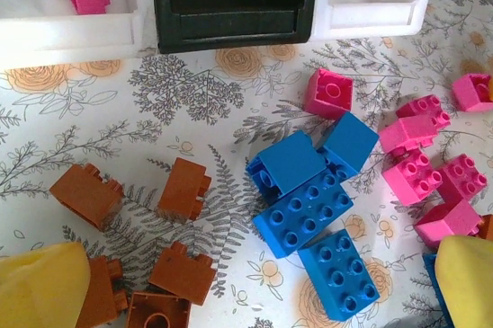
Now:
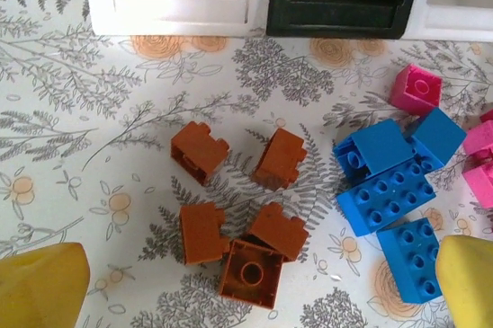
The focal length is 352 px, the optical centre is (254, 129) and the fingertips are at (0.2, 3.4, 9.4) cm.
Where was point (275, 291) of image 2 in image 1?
out of view
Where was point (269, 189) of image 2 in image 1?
[177, 222]
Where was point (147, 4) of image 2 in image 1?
[10, 34]
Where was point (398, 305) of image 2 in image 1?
[324, 323]
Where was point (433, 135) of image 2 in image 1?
[344, 142]
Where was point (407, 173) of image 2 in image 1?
[322, 186]
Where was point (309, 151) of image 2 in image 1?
[220, 174]
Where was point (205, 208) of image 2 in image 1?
[96, 262]
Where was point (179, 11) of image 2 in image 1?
[53, 38]
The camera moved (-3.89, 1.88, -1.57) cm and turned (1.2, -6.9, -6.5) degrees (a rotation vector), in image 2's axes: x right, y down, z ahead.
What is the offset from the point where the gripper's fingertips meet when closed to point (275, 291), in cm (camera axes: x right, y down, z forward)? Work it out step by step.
Same point in image 1: out of view, so can't triangulate
Depth by eye ≈ 19.7 cm
Right of the camera = (x - centre x) · depth / focal length = (275 - 254) · 19.7 / 352 = 1.2 cm
Down from the camera = (y - centre y) · depth / focal length = (291 - 129) · 19.7 / 352 = 9.1 cm
Offset = (right, down, depth) - fingertips = (1.2, 9.1, 19.7) - (0.2, 3.4, 9.4) = (1.0, 5.7, 10.3) cm
Would the fingertips close on that exact spot? no
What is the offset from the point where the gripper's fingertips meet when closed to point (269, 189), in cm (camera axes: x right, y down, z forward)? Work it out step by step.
Same point in image 1: (177, 222)
Lens distortion: small
Corrected for the turn = (177, 222) rotated by (-1.2, 6.9, 6.5) degrees = (210, 221)
Shift in x = 210 - 269 = -59 px
Pixels from centre = 210 - 254 = -44 px
Depth = (focal length · move right - pixels from centre · move ahead) / shift = (352 · (-3.89) - (-44) · (-1.57)) / (-59) = (-1369.28 - 69.08) / (-59) = -1438.36 / (-59) = 24.4 cm
Right of the camera = (x - centre x) · depth / focal length = (269 - 254) · 24.4 / 352 = 1.0 cm
Down from the camera = (y - centre y) · depth / focal length = (189 - 129) · 24.4 / 352 = 4.2 cm
Offset = (right, down, depth) - fingertips = (1.0, 4.2, 24.4) - (0.2, 3.4, 9.4) = (0.8, 0.8, 15.0) cm
Would the fingertips close on that exact spot? no
